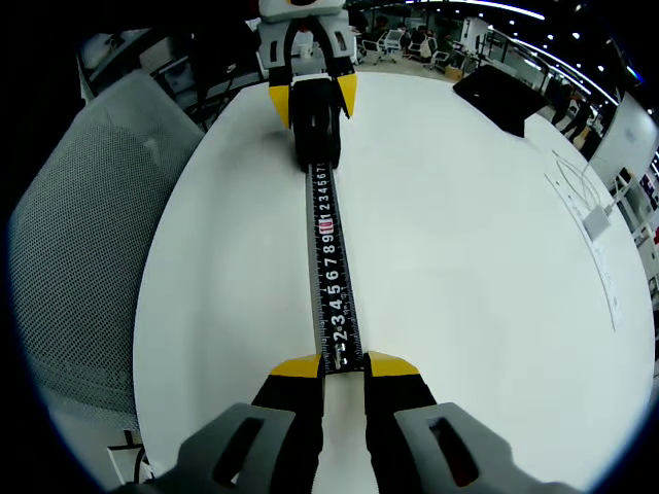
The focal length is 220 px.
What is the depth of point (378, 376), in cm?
7.8
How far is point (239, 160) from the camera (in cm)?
23.1
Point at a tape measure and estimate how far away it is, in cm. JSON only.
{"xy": [337, 326], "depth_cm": 12.7}
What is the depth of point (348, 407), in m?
0.11
